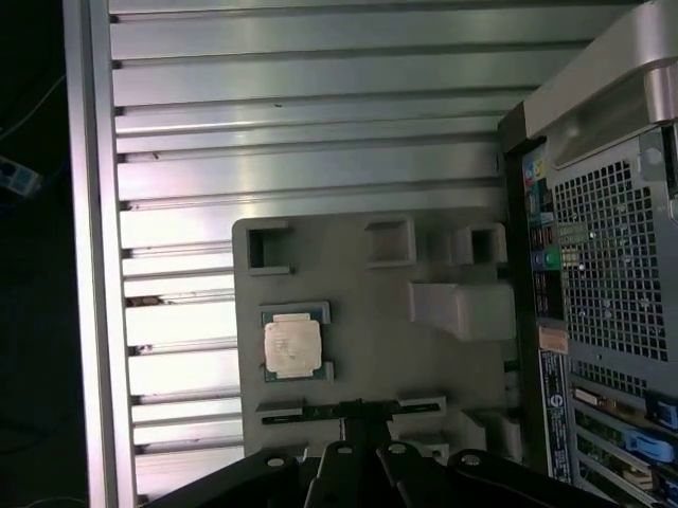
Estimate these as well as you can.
The distance from the cpu at column 291, row 347 to pixel column 543, row 378 is 205 mm.
The distance from the camera to the cpu at column 291, row 347 minus the distance to pixel column 676, row 246 comes out to 121 mm.
Pixel column 367, row 223 and the slatted table at column 318, row 106 sit about 114 mm from each other.
